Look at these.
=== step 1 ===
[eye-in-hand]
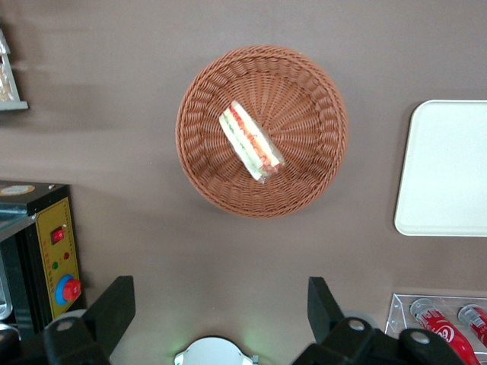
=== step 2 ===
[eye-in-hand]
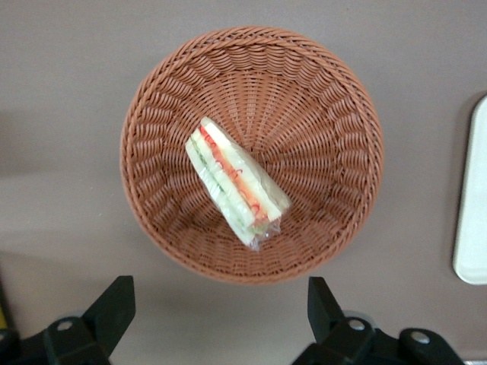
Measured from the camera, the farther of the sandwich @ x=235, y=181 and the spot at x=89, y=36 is the spot at x=89, y=36.
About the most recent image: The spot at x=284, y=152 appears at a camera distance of 36.1 centimetres.
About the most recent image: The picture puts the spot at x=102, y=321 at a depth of 11.5 centimetres.
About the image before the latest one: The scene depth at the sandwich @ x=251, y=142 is 46.7 centimetres.
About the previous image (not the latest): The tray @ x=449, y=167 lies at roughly 56.2 centimetres from the camera.
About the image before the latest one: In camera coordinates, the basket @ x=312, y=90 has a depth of 50.8 centimetres.
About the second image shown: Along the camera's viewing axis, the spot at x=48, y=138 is 37.8 centimetres out.
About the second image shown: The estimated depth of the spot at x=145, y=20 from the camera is 33.7 centimetres.
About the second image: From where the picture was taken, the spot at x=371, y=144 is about 31.3 centimetres away.
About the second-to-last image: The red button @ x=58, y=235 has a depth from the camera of 56.5 centimetres.
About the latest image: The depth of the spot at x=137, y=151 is 33.5 centimetres.
